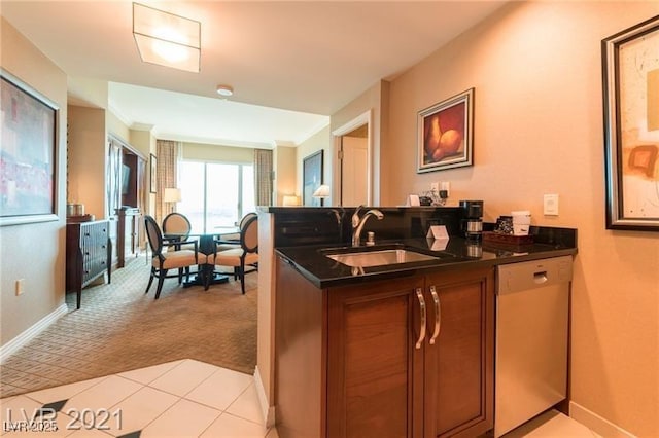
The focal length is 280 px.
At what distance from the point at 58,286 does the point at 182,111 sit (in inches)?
136

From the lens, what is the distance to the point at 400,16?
74.1 inches

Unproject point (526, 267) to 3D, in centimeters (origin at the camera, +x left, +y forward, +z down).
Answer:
(-92, 131, 23)

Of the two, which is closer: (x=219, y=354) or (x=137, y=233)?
(x=219, y=354)

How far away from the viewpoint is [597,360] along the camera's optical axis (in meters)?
1.39

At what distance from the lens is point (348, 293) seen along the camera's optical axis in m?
0.92

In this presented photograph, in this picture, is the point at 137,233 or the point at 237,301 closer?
the point at 237,301

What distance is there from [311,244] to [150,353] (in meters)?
1.61

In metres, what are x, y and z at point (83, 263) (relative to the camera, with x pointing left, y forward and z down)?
(2.52, 2.89, 0.46)

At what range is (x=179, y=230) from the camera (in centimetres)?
438

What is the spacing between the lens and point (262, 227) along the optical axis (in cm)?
163

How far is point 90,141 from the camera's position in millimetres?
3773

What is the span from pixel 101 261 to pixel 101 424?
2599 mm

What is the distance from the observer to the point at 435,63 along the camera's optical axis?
2309mm

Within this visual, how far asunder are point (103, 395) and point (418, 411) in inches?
68.9

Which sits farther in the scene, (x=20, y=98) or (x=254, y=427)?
(x=20, y=98)

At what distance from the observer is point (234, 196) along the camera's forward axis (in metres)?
7.49

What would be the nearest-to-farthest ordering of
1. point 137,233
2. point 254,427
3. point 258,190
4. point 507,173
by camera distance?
point 254,427 < point 507,173 < point 137,233 < point 258,190

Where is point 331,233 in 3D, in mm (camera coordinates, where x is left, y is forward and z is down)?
(-9, 1581, 84)

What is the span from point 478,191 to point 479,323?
106cm

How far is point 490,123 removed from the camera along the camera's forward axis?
1865 millimetres

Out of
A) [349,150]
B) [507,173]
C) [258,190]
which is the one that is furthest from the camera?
[258,190]

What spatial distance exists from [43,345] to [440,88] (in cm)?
368
